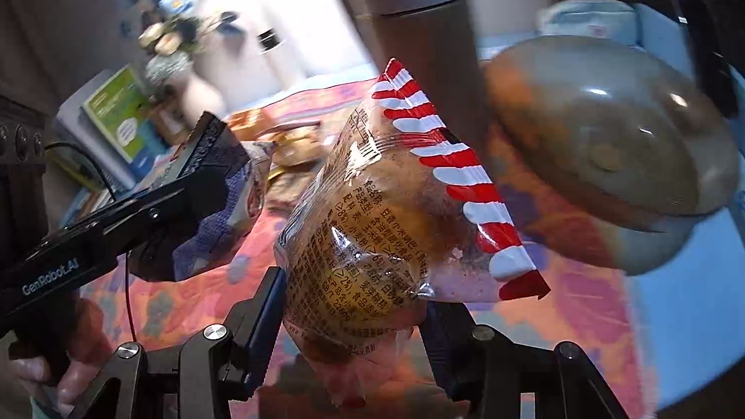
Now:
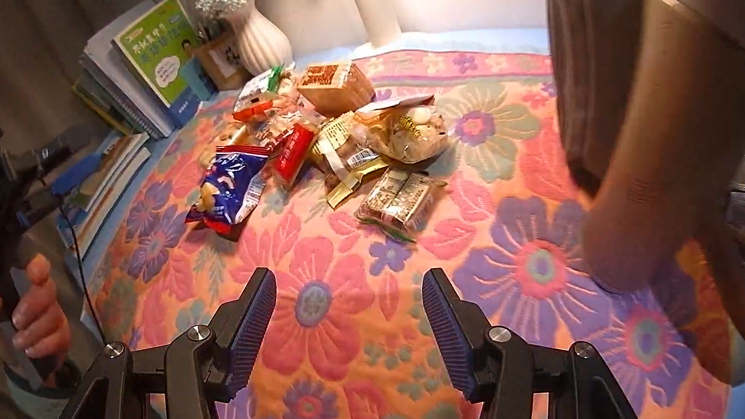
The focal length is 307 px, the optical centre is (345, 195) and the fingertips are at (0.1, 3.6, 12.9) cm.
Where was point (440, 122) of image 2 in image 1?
[314, 135]
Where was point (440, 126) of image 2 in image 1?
[313, 137]
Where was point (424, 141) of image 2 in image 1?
[299, 149]
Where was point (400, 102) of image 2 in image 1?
[284, 127]
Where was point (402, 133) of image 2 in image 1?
[285, 147]
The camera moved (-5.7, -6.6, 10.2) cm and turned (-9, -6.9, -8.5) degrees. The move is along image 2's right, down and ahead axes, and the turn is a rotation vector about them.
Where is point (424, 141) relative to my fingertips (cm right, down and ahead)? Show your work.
In image 1: (299, 149)
Lens distortion: small
With the camera's turn undone = (299, 149) rotated by (9, 6.9, 8.5) degrees = (346, 95)
Shift in x = 346 - 424 = -78 px
Pixels from centre = 346 - 345 = 1 px
Depth = (focal length · move right - pixels from centre · move ahead) / shift = (307 · (-5.7) - 1 · 10.2) / (-78) = (-1749.9 - 10.2) / (-78) = -1760.1 / (-78) = 22.6 cm
Right of the camera ≈ 6.0 cm
Down from the camera ≈ -4.1 cm
Offset = (right, down, depth) - fingertips = (6.0, -4.1, 22.6) - (0.1, 3.6, 12.9) = (5.9, -7.7, 9.7) cm
Would closing now pinch that exact spot? no
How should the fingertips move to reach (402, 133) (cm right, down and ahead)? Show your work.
In image 1: (285, 147)
Lens distortion: small
With the camera's turn undone = (285, 147) rotated by (9, 6.9, 8.5) degrees = (333, 91)
Shift in x = 333 - 402 = -69 px
Pixels from centre = 333 - 345 = -12 px
Depth = (focal length · move right - pixels from centre · move ahead) / shift = (307 · (-5.7) - (-12) · 10.2) / (-69) = (-1749.9 - (-122.4)) / (-69) = -1627.5 / (-69) = 23.6 cm
Right of the camera ≈ 4.5 cm
Down from the camera ≈ -4.9 cm
Offset = (right, down, depth) - fingertips = (4.5, -4.9, 23.6) - (0.1, 3.6, 12.9) = (4.4, -8.5, 10.7) cm
Would closing now pinch that exact spot? no
